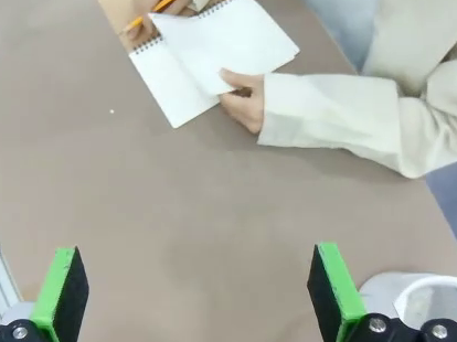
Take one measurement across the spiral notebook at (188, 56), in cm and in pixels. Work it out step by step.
Real size ≈ 21.7 cm
Edges: (144, 83), (265, 11)
Size in pixels = sqrt((265 - 144)^2 + (83 - 11)^2) = 141 px
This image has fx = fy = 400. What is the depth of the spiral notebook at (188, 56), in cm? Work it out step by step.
Depth = focal length * real size / size in pixels = 400 * 21.7 / 141 = 61.6 cm
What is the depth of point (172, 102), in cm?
56.5
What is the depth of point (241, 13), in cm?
59.6
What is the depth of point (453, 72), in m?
0.43
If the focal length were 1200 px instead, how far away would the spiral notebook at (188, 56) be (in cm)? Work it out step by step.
Depth = focal length * real size / size in pixels = 1200 * 21.7 / 141 = 184.7 cm
